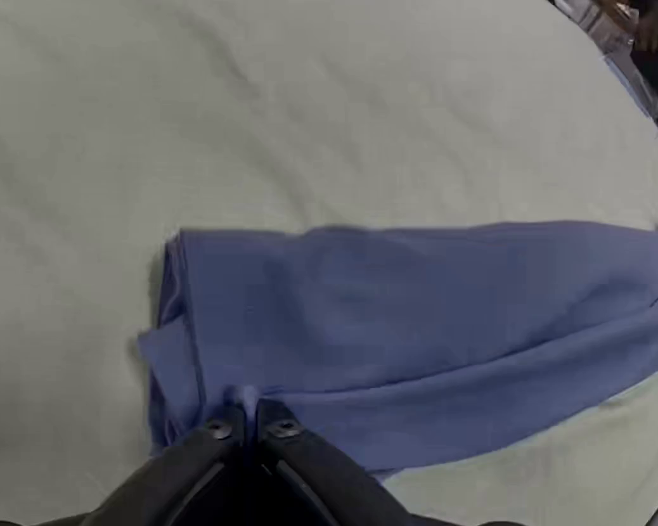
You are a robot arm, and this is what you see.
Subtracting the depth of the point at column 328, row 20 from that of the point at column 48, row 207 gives -12.6 cm.
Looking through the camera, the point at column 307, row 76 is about 19.9 cm away.
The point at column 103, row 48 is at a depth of 15.5 cm.
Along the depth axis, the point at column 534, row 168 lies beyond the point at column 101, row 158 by 12.6 cm.
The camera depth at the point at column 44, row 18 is 14.9 cm.
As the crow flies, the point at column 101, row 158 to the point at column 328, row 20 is 20.7 cm.
